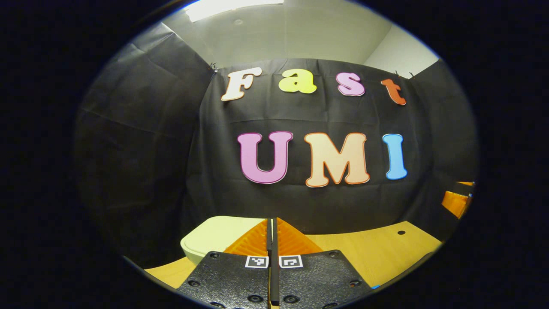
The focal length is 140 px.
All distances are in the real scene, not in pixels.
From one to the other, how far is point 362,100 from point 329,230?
2.846 ft

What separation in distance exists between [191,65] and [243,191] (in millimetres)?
970

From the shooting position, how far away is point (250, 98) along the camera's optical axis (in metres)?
0.759

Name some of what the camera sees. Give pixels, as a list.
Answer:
- desktop (377, 252)

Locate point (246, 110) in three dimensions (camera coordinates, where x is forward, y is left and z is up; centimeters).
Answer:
(75.6, 15.9, 30.9)

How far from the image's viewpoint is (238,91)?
2.560ft

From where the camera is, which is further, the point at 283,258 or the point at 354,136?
the point at 354,136

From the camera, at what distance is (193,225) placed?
724 millimetres

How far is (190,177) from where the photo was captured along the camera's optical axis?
75.6 centimetres

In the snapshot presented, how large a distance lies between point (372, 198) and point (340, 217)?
21.1cm

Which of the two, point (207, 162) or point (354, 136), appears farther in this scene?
point (207, 162)

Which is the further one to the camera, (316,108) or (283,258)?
(316,108)

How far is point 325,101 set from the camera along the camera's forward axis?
2.206 ft

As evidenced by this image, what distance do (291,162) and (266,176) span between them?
0.512ft

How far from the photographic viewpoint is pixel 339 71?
669mm

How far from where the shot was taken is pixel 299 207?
2.157ft

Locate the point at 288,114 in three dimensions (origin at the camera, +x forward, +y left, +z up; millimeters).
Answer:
(702, -76, 255)

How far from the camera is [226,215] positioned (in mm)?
759
